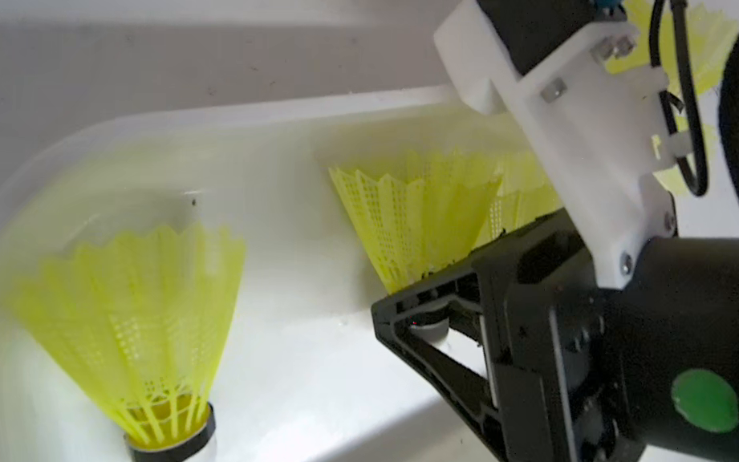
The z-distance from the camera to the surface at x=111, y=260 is 8 inches.
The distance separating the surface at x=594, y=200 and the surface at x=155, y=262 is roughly 6 inches.
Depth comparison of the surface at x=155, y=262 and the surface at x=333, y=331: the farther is the surface at x=333, y=331.
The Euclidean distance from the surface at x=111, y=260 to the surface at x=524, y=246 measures 5 inches.
